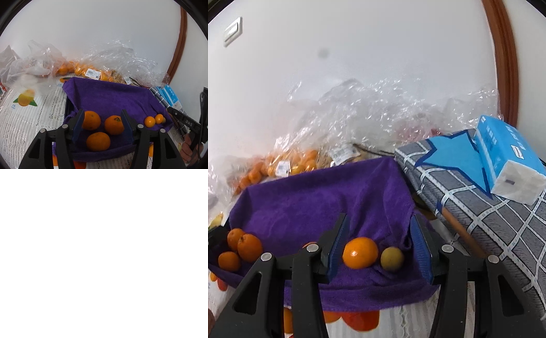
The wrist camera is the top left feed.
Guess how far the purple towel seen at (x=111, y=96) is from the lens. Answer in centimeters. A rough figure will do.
26 cm
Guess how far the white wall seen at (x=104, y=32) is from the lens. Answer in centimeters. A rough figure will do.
31 cm
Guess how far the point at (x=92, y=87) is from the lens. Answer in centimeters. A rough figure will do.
25 cm
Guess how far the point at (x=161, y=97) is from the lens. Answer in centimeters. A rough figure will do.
28 cm
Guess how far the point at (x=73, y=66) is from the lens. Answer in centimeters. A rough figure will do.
31 cm
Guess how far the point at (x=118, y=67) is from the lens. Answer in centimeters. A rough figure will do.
37 cm
